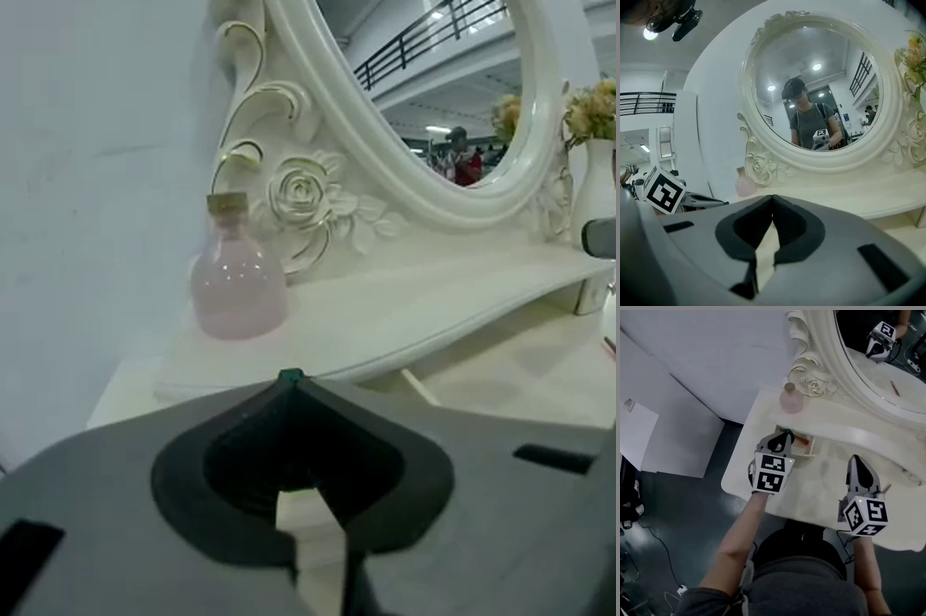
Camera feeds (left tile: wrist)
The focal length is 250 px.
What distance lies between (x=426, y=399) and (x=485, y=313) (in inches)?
3.95

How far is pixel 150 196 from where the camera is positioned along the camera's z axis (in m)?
0.212

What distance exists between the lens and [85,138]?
0.164 m

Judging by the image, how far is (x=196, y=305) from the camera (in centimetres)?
17.3

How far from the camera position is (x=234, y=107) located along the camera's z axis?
0.542 feet

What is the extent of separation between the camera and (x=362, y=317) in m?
0.205

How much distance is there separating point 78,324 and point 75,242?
108mm

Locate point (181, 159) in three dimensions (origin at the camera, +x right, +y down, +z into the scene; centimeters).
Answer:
(-13.0, -15.0, 20.4)

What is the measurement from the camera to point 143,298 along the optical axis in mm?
256

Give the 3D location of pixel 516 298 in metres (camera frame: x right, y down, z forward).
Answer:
(0.209, -0.001, 0.214)

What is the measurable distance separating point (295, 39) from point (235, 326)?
0.254 meters

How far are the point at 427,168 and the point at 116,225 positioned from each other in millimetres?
352

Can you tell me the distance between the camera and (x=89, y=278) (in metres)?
0.229

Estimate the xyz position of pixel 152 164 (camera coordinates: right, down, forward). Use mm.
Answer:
(-162, -143, 199)

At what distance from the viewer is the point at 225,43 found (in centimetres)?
13.4

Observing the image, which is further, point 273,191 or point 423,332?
point 273,191

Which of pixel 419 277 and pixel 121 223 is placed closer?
pixel 121 223

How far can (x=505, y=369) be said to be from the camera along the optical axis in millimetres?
255

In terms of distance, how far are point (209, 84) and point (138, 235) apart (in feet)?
0.591

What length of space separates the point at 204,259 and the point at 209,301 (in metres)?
0.032
